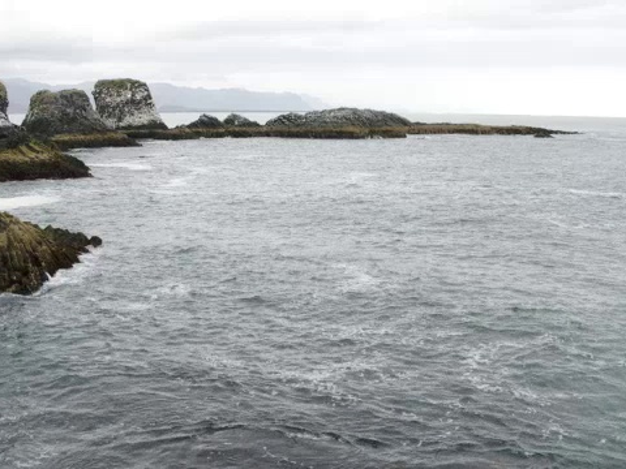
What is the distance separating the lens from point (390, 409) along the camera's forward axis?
76.7ft

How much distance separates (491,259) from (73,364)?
95.3 ft

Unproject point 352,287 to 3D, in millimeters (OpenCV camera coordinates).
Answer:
(2329, 3091, 38565)

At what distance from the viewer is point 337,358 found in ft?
91.7

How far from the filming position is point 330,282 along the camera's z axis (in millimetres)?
39739

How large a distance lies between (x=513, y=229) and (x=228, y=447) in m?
42.0

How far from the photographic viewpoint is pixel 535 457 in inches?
795

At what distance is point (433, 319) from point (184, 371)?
12.9 m

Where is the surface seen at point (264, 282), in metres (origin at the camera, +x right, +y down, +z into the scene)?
(-2.95, 2.88, 39.89)

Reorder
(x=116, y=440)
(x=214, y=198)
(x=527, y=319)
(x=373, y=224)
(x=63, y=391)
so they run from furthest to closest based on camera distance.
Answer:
(x=214, y=198), (x=373, y=224), (x=527, y=319), (x=63, y=391), (x=116, y=440)

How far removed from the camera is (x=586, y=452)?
20524 mm

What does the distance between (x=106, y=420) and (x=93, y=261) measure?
77.9 feet

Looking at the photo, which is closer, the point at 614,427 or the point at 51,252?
the point at 614,427

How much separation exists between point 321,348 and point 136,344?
27.3 ft

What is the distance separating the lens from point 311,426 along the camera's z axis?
21972 millimetres

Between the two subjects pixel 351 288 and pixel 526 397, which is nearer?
pixel 526 397

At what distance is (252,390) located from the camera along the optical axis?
24.9 metres

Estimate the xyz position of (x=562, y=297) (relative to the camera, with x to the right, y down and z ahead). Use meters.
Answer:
(13.92, 3.53, 36.59)

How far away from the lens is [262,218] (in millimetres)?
62228

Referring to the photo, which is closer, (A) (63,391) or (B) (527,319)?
(A) (63,391)

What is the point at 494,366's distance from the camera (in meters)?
27.1

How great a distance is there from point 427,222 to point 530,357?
110 feet

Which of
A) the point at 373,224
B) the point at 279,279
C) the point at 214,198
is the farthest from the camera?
the point at 214,198
